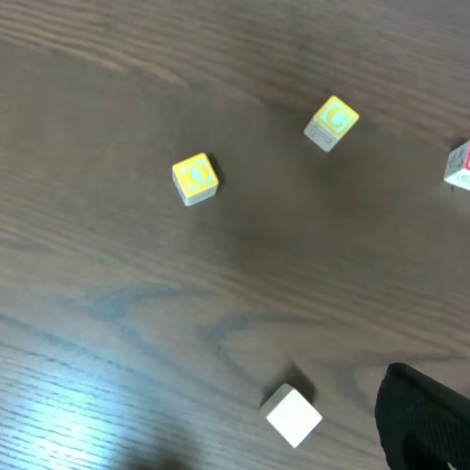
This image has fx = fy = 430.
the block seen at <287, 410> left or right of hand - Right
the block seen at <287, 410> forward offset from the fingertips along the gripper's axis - 0.152m
